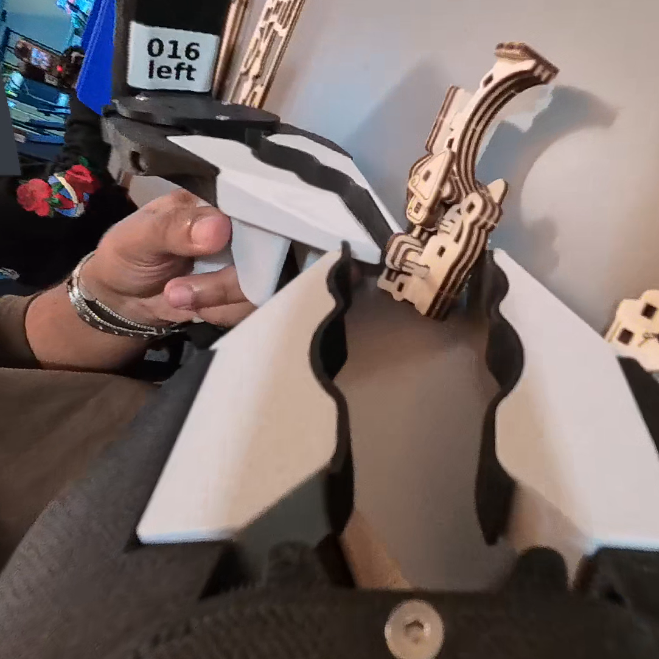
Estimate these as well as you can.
The spot at 630,301 has a depth from the camera of 0.108 m.
As the crow flies, the spot at 355,296 to the spot at 220,590 is 0.162 m.
Relative to the camera, the spot at 220,590 sits at a depth of 0.066 m.
